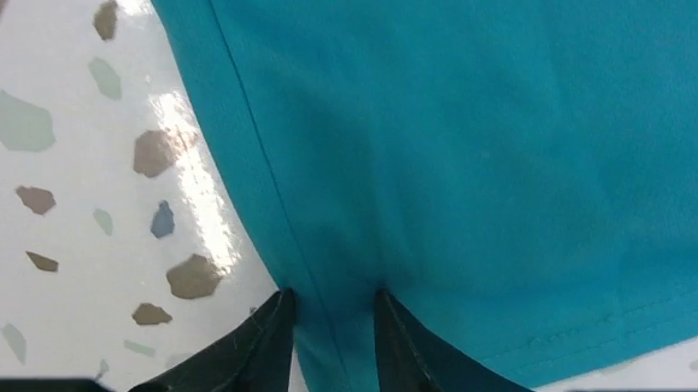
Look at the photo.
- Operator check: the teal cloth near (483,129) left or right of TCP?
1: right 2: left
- 1: right
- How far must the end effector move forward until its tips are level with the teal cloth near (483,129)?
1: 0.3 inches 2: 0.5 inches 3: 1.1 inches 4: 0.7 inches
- 3: 1.1 inches
